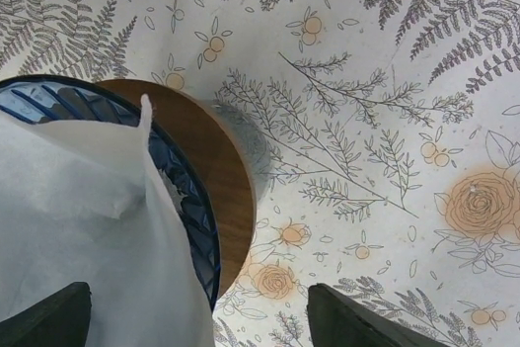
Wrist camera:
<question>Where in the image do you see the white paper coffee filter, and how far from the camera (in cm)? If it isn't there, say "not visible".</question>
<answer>(25, 222), 13 centimetres</answer>
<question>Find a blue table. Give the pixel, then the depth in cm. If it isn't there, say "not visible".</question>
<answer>not visible</answer>
